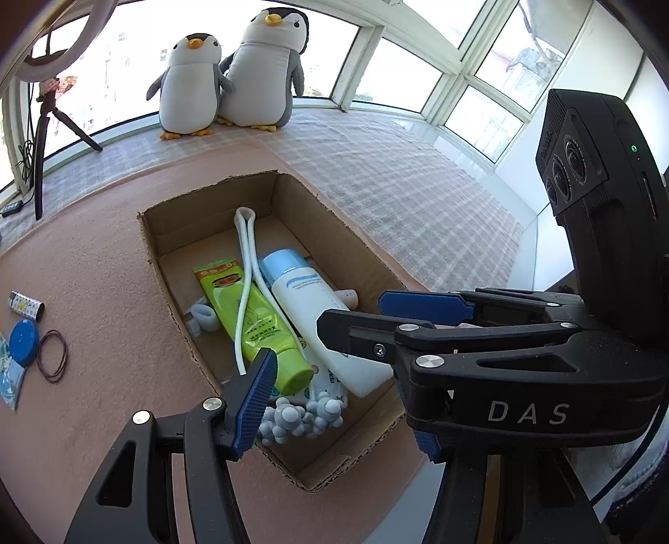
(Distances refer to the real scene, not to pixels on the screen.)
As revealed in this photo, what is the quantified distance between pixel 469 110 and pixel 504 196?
60.3 cm

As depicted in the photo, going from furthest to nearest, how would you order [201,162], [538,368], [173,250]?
[201,162], [173,250], [538,368]

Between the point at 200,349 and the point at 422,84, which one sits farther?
the point at 422,84

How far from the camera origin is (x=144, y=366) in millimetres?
167

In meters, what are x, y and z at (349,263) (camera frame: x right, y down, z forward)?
(0.013, -0.022, 0.256)

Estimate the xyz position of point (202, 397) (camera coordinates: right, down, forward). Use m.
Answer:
(-0.108, 0.091, 0.174)

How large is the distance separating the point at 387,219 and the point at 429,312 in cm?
28.5

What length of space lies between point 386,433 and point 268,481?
0.10 m

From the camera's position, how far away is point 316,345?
0.18 meters

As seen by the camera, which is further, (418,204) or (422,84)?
(422,84)

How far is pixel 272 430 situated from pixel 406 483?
0.16 meters

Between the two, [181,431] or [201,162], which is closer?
[181,431]

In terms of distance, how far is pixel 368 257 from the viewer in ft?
0.79

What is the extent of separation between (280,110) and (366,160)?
0.706 ft

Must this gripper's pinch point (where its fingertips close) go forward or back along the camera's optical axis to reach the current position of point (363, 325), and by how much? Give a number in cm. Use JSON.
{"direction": "back", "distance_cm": 2.8}

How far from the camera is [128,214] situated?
0.24m

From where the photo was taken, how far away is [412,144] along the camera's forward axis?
72.4 centimetres

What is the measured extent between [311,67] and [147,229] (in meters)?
0.69

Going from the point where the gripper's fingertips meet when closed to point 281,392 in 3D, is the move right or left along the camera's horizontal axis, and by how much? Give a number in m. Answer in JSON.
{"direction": "left", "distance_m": 0.034}

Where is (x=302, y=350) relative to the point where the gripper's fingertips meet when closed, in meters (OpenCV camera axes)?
(-0.024, 0.012, 0.050)

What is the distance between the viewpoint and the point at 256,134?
1.435ft

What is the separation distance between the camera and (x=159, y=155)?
1.056ft

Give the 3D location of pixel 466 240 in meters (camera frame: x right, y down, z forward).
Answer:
(0.261, -0.090, 0.462)

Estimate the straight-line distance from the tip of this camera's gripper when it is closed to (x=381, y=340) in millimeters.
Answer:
46

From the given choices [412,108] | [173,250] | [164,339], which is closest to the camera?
[164,339]

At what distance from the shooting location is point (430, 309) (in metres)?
0.14

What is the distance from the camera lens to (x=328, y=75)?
0.60m
